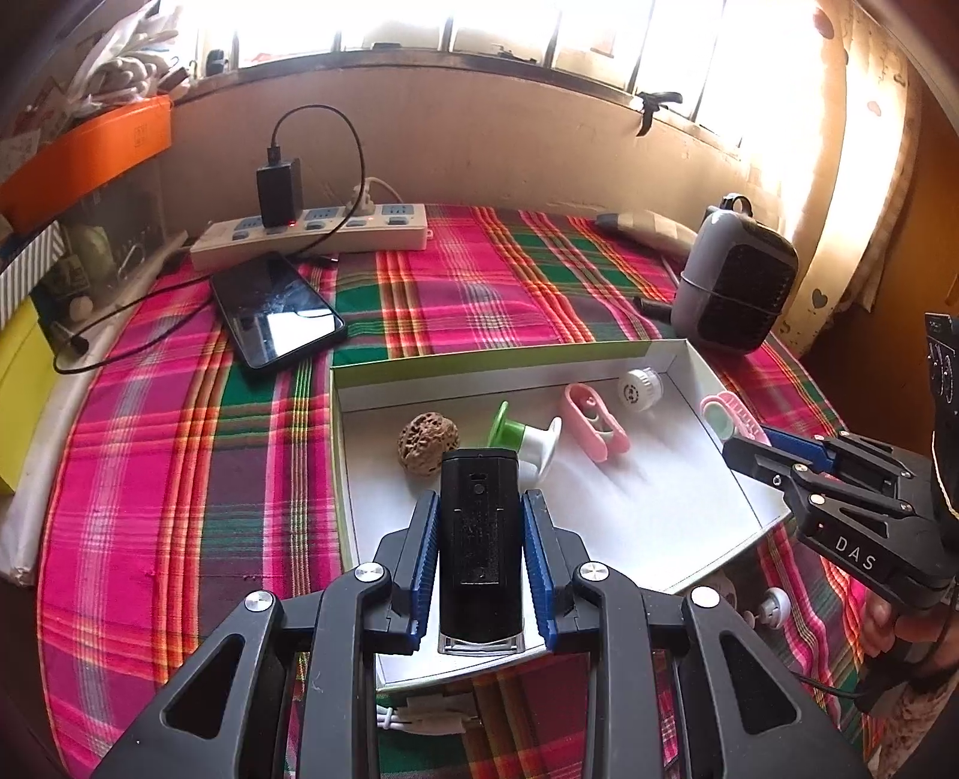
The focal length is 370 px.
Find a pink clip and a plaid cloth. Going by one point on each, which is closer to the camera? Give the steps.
Pink clip: pixel (584, 412), depth ≈ 21.0 cm
Plaid cloth: pixel (195, 491), depth ≈ 15.1 cm
Depths: 15.1 < 21.0
Closer: plaid cloth
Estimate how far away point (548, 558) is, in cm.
8.3
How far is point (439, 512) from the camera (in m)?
0.11
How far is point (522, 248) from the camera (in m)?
0.37
